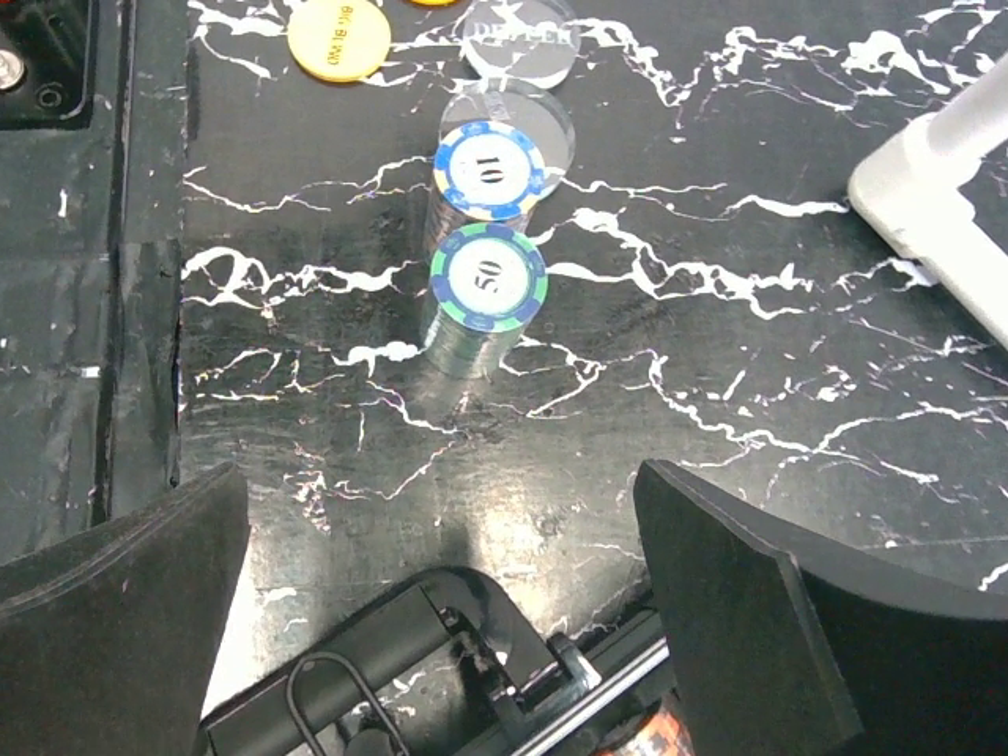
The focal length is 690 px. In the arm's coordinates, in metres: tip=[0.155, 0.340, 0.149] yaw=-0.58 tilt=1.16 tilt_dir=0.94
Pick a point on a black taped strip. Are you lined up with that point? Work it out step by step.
Black taped strip: pixel (21, 315)
Going straight down, the gripper lands at: (405, 524)
Offset right in the picture ≈ -0.159 m
Offset up in the picture ≈ 0.084 m
Picture right, in the arm's axes = (cos(yaw), sin(yaw)) = (cos(-0.58), sin(-0.58)) = (0.836, -0.548)
Picture up, in the arm's axes = (-sin(yaw), cos(yaw)) = (0.548, 0.836)
Move = offset right × picture right + offset up × picture up = -0.159 × (0.836, -0.548) + 0.084 × (0.548, 0.836) = (-0.087, 0.157) m
Goal = tip + move = (0.155, 0.340) + (-0.087, 0.157) = (0.068, 0.497) m
Length of the move = √((-0.087)² + 0.157²) = 0.179 m
Lined up (within 0.02 m)? 0.179 ≥ 0.02, so no
